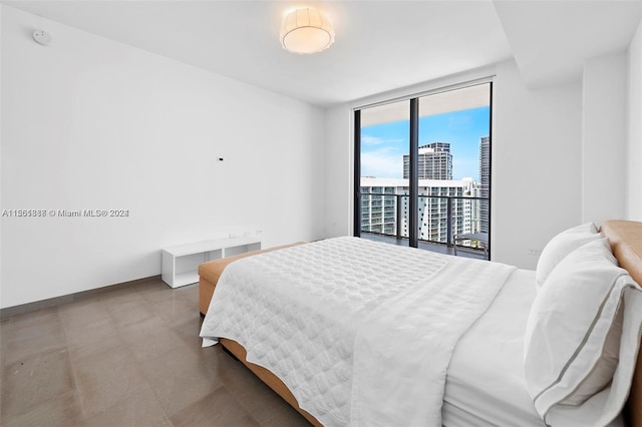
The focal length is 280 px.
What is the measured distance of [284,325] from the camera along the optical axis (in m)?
1.50

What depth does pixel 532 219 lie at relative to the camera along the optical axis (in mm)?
3404

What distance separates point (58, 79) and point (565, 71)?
5.12 m

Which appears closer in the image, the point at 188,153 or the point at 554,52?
the point at 554,52

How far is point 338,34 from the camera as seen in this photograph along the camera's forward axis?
2818 mm

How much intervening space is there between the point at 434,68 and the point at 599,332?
370cm

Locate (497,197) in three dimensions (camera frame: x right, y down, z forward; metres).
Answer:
(2.30, -0.20, 3.63)

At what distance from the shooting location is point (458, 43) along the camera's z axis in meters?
2.99

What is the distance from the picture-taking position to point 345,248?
2.59 meters

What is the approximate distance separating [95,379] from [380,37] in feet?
12.1

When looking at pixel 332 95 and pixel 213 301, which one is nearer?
pixel 213 301

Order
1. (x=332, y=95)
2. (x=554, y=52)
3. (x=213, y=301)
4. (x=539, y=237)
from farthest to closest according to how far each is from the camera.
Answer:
(x=332, y=95) → (x=539, y=237) → (x=554, y=52) → (x=213, y=301)

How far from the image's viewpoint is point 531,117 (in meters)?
3.36

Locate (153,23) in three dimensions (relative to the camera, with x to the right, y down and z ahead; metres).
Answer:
(-1.63, -1.85, 2.71)

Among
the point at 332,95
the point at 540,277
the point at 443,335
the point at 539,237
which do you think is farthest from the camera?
the point at 332,95

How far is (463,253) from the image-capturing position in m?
4.76

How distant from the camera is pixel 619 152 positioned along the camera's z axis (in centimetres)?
254

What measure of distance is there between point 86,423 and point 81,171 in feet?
8.15

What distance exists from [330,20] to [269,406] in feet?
10.0

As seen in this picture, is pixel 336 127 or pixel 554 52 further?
pixel 336 127

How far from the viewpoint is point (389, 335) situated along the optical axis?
1.12 metres

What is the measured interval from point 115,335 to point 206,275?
85 cm

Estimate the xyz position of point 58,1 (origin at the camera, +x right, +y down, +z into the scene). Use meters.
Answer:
(-2.27, -1.84, 2.40)
